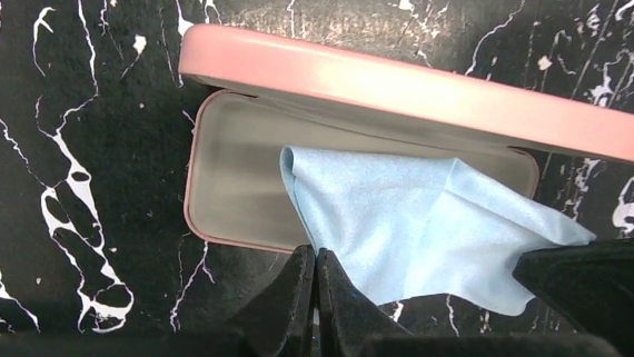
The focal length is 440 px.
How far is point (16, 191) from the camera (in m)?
0.196
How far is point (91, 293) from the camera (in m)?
0.214
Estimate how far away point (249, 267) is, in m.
0.221
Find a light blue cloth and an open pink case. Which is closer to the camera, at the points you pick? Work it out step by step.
Light blue cloth: pixel (418, 225), depth ≈ 17.3 cm
Open pink case: pixel (418, 91), depth ≈ 12.4 cm
Depths: 12.4 < 17.3
Answer: open pink case
